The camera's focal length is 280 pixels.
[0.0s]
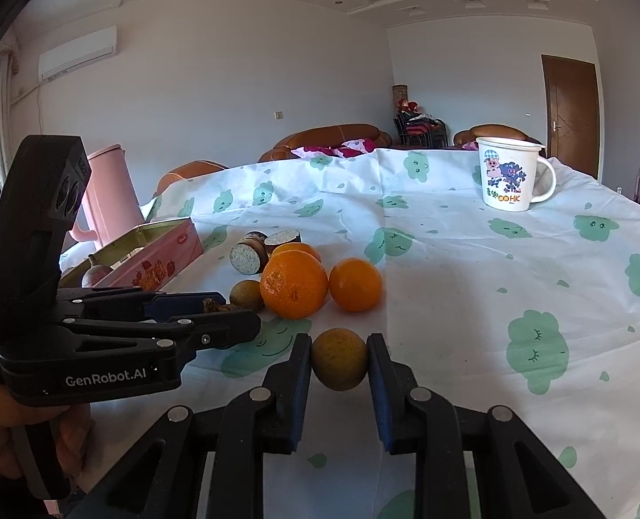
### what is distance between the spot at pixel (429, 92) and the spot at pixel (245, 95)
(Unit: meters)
3.03 meters

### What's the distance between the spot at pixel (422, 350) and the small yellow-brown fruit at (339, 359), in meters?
0.06 meters

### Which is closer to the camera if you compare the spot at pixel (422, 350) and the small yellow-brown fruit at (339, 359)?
the small yellow-brown fruit at (339, 359)

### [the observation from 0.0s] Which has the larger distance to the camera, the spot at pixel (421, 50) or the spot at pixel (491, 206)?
the spot at pixel (421, 50)

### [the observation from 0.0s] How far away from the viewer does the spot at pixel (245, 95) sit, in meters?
2.48 meters

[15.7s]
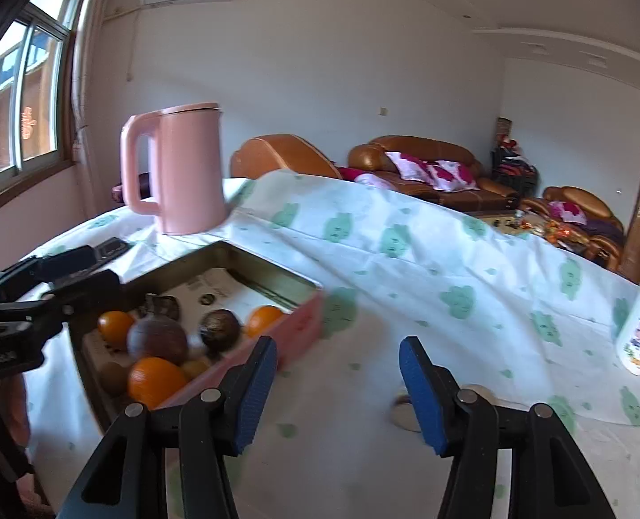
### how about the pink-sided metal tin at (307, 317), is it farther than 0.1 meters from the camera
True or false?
true

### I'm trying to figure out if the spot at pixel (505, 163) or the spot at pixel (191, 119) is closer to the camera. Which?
the spot at pixel (191, 119)

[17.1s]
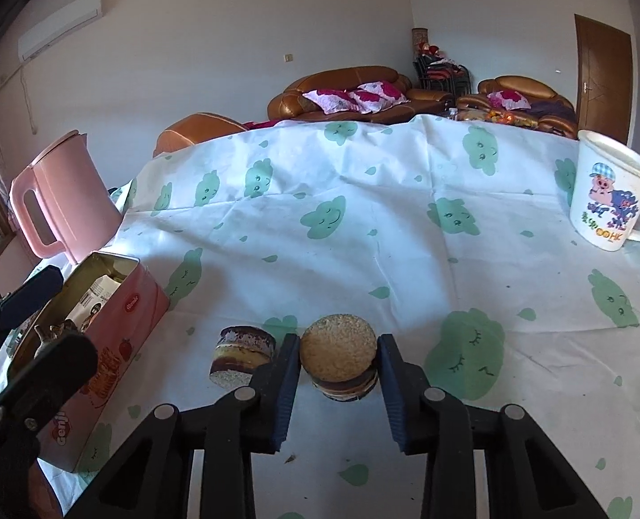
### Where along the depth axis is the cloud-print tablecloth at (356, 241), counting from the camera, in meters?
0.23 meters

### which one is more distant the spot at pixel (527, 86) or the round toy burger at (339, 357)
the spot at pixel (527, 86)

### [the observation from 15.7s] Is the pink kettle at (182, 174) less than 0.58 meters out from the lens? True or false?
true

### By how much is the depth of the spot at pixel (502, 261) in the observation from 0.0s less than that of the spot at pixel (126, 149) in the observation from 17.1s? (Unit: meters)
1.54 meters

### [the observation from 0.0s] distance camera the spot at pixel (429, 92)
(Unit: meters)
3.67 meters

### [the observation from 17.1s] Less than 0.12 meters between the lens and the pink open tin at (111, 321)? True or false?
false

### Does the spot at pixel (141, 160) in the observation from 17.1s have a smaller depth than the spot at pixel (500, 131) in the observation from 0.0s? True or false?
true

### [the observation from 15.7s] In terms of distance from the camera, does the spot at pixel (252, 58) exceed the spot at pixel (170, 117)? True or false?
true

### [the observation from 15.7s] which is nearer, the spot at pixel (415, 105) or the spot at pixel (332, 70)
the spot at pixel (332, 70)

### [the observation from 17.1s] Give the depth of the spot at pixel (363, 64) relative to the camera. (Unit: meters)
2.85 meters

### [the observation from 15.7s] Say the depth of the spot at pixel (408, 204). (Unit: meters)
0.41 meters

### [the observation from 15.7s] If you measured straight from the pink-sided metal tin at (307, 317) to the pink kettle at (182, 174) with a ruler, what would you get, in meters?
0.33 meters

